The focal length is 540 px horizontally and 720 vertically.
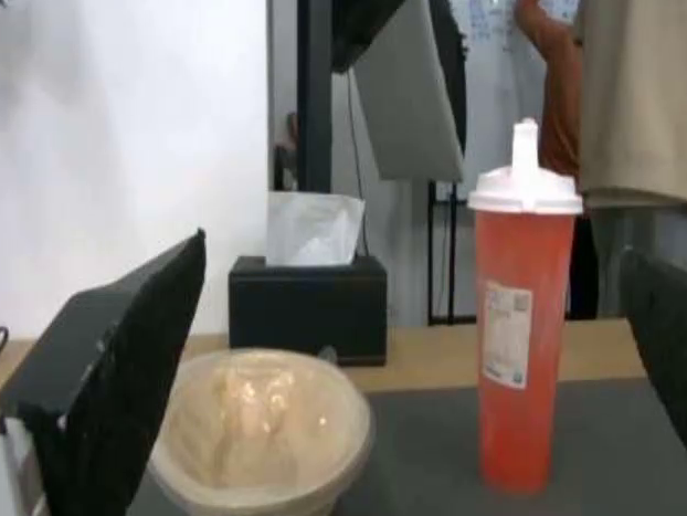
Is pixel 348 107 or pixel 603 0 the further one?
pixel 348 107

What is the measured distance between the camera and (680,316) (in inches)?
3.91

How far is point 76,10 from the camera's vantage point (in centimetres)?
77.3

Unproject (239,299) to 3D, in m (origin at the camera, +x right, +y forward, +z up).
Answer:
(-0.128, 0.662, -0.038)

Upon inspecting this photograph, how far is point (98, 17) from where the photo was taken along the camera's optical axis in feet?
2.548

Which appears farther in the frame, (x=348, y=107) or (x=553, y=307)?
(x=348, y=107)

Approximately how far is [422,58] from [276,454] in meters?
1.479

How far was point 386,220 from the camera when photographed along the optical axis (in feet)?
9.606

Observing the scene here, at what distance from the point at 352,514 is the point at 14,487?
353mm

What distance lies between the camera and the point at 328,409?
42.4 cm

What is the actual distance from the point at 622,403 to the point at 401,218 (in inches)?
94.31

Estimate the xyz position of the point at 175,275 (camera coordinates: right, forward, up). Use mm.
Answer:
(-35, 114, -3)

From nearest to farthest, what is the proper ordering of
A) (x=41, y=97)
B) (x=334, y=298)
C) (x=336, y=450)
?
(x=336, y=450), (x=334, y=298), (x=41, y=97)

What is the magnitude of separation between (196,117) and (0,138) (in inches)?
10.67

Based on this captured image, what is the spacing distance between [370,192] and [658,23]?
1900 mm

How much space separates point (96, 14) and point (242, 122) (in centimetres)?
22.9

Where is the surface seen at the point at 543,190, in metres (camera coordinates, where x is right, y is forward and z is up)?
(0.147, 0.390, 0.037)

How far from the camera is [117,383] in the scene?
0.093 metres

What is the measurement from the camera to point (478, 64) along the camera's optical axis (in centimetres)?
270.0

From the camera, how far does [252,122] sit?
80.9 centimetres

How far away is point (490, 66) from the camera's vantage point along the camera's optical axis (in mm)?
2706

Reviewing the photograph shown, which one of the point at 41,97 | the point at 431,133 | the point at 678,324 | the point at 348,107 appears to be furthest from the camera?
the point at 348,107
